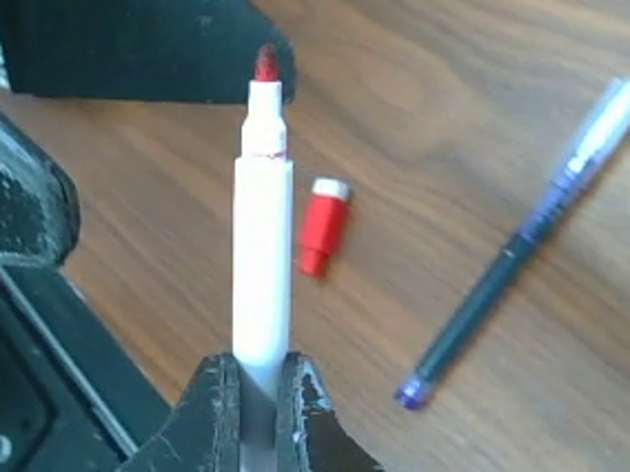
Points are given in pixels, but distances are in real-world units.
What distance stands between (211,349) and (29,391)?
0.113 metres

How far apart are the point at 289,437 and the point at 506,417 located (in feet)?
0.716

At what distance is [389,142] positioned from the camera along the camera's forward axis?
0.368m

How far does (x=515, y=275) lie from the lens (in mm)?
320

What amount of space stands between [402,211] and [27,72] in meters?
0.186

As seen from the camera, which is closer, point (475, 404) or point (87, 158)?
point (475, 404)

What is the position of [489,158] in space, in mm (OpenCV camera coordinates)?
(66, -30, 341)

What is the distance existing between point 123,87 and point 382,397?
0.608 feet

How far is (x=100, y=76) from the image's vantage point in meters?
0.194

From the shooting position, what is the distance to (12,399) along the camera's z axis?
0.440 meters

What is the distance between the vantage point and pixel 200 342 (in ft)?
1.291

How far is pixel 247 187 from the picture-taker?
0.442ft

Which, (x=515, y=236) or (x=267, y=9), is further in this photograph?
(x=267, y=9)

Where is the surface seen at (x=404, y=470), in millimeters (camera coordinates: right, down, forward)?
(33, 88, 323)

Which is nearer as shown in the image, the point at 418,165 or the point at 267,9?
the point at 418,165

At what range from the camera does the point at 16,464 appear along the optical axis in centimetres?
42.7

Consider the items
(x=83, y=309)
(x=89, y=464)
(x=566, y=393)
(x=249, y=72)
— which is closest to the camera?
(x=249, y=72)

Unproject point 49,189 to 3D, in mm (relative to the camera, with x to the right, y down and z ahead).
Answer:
(-36, -6, 116)

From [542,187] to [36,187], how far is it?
242mm

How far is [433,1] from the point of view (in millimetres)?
376

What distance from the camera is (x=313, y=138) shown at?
15.37 inches

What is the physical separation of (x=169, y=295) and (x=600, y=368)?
0.665 ft

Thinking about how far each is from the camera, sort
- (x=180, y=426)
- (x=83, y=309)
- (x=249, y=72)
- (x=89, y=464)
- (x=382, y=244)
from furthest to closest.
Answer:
(x=83, y=309), (x=89, y=464), (x=382, y=244), (x=249, y=72), (x=180, y=426)
